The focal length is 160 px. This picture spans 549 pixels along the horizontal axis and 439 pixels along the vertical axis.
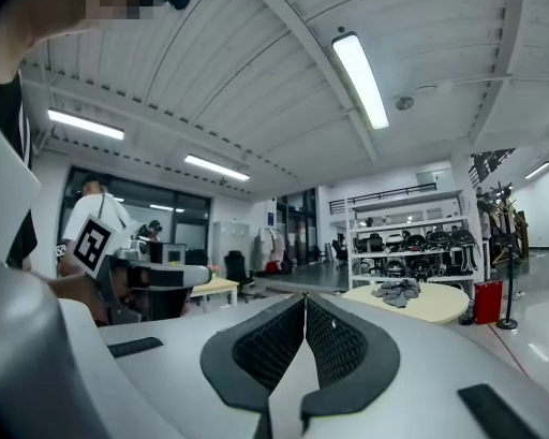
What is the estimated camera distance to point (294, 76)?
1.316m

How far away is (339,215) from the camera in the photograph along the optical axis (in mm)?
7616

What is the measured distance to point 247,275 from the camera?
389.1cm

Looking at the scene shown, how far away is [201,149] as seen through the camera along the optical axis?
9.061ft

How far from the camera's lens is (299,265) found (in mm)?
6757

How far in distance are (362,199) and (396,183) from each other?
1.820 m

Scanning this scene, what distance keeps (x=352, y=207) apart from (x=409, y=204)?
3.456ft

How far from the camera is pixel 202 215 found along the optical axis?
4.347 metres

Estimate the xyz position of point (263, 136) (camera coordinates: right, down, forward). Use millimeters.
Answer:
(-204, -1273, 2356)

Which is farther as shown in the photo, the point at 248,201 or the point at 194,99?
the point at 248,201

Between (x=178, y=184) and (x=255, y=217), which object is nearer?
(x=178, y=184)

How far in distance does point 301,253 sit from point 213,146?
5658 mm

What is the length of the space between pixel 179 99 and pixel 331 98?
1.817 m

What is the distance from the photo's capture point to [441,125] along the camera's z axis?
4.637 feet

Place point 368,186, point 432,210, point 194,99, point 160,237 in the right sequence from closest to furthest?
point 194,99, point 160,237, point 432,210, point 368,186

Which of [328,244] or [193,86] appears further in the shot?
[328,244]

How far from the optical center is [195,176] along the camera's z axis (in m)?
3.851

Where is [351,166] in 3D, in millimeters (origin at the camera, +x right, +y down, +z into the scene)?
(1555, -1094, 2981)

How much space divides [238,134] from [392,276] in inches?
124.46

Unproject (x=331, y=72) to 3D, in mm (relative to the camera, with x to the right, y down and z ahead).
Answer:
(454, -1316, 1067)

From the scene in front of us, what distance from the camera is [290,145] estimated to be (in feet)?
8.405

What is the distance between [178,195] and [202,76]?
3258 mm

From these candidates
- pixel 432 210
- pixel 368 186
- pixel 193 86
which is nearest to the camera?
pixel 193 86
